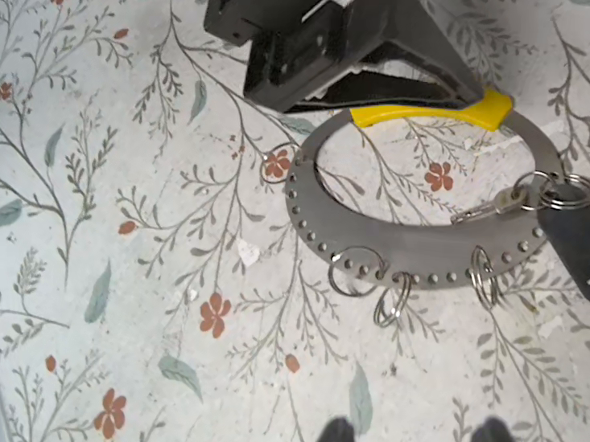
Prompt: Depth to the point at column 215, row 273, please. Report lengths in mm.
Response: Estimated at 286 mm.

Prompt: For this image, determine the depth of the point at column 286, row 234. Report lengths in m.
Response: Around 0.272 m.

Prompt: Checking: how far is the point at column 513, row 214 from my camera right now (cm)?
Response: 21.9 cm, roughly.

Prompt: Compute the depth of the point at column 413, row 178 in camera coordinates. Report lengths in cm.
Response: I'd estimate 24.7 cm.

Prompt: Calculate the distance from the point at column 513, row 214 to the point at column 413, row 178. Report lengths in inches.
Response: ~2.0 in

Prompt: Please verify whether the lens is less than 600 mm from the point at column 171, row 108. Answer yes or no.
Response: yes

